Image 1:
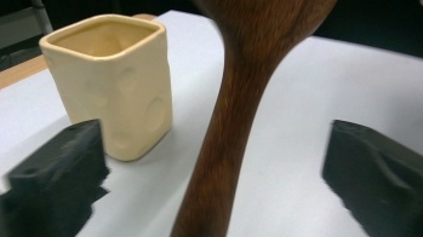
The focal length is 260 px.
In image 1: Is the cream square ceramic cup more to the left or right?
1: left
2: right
1
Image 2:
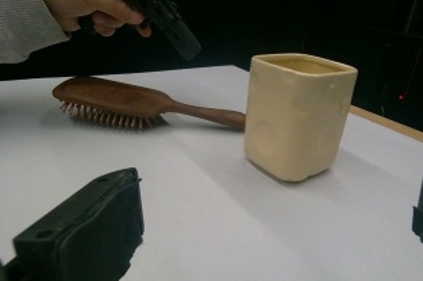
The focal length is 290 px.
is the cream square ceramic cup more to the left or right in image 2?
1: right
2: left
1
